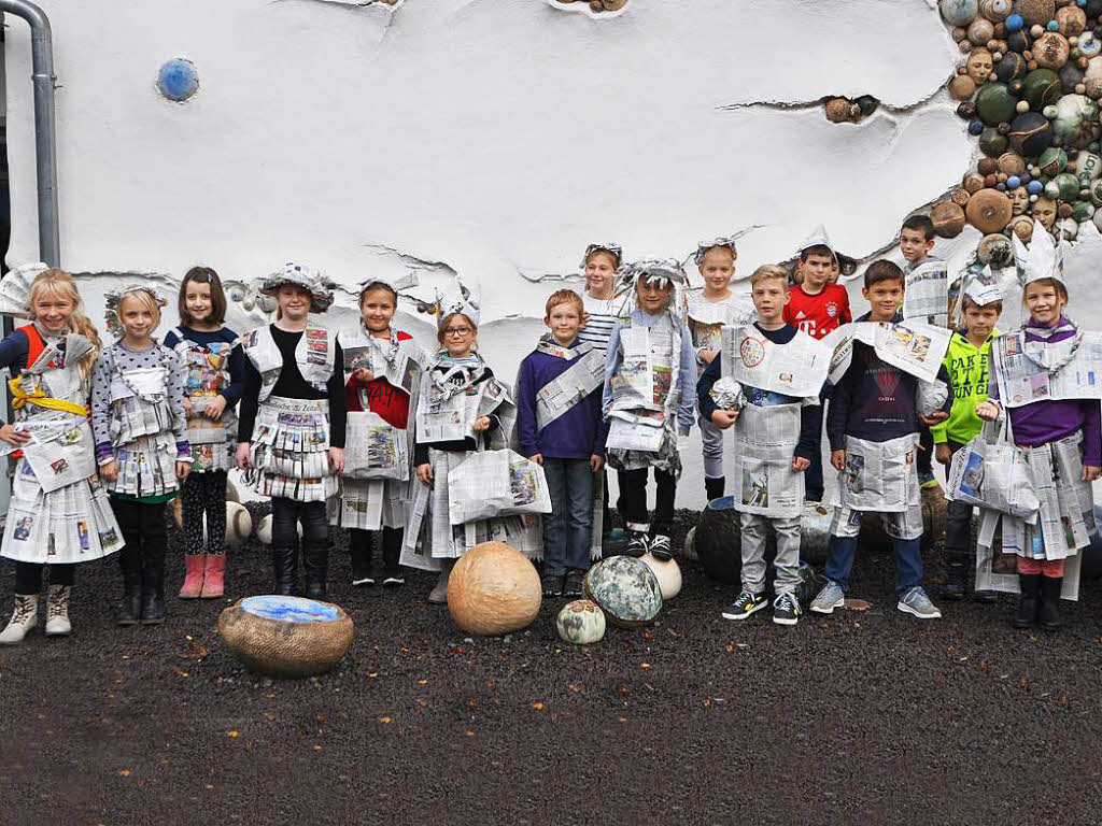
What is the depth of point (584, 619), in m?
4.51
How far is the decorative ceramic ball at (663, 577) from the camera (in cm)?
509.8
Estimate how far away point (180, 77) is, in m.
6.75
